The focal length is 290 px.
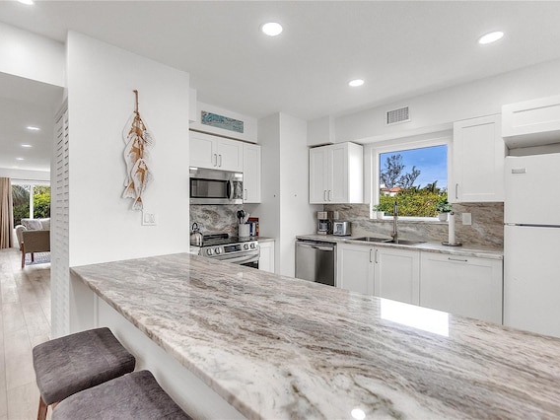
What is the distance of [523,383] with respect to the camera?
0.66 metres

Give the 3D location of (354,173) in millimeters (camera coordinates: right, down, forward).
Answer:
(1007, -499, 3913)

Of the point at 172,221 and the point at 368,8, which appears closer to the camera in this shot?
the point at 368,8

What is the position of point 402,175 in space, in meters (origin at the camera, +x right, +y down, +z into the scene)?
(1.61, -0.46, 3.80)

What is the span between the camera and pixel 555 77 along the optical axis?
241 cm

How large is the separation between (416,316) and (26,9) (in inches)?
106

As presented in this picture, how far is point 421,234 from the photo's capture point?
139 inches

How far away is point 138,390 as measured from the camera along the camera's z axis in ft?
3.54

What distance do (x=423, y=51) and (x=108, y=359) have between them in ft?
9.44

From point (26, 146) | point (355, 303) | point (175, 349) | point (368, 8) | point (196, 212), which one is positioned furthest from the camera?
point (26, 146)

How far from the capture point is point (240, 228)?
392cm

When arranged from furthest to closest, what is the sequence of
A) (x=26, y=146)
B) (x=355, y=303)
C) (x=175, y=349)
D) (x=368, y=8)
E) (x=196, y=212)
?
(x=26, y=146) → (x=196, y=212) → (x=368, y=8) → (x=355, y=303) → (x=175, y=349)

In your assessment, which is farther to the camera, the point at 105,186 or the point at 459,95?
the point at 459,95

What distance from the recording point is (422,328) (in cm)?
95

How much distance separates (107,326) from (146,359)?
2.00 ft

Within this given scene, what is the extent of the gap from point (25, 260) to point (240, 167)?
21.0 ft

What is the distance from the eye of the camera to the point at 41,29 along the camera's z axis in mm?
1966

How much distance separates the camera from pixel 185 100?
2600 mm

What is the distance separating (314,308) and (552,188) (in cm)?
201

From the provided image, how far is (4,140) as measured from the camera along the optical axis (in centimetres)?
513

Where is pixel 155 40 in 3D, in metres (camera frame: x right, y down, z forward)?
(-0.91, -1.24, 2.13)

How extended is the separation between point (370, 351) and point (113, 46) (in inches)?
102

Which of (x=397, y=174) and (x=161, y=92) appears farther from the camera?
(x=397, y=174)
